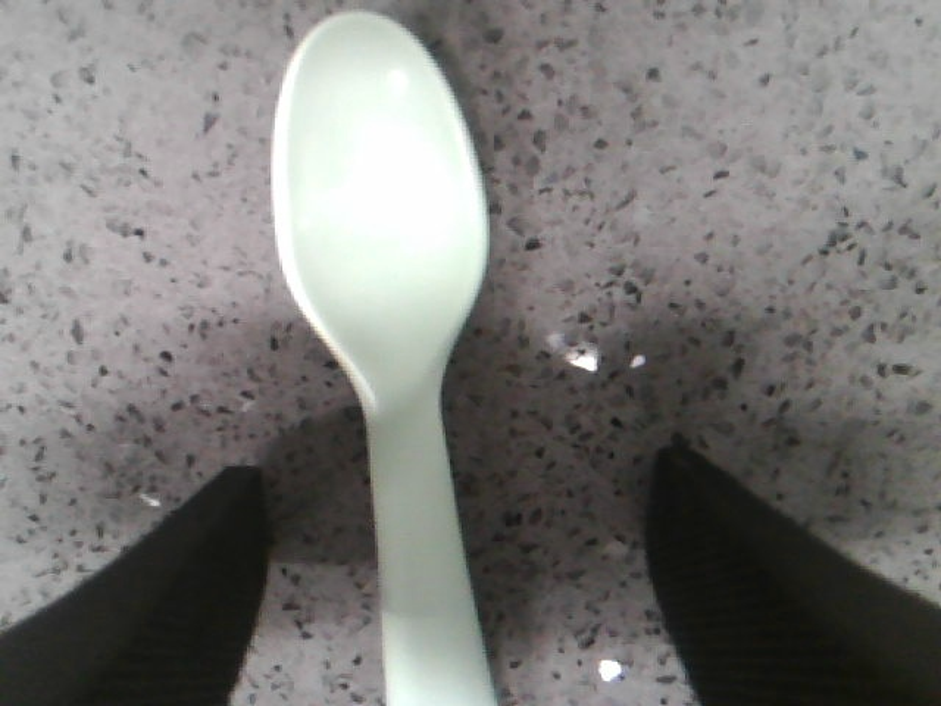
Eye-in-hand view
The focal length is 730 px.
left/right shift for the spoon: 12 mm to the left.
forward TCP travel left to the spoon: 7 mm.
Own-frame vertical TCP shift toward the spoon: Up.
